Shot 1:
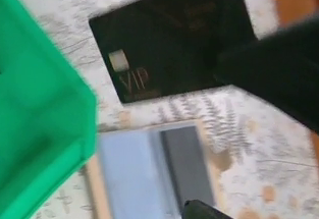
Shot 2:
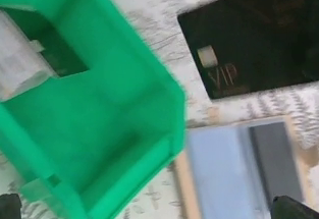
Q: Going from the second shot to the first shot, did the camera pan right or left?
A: right
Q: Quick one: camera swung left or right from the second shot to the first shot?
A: right
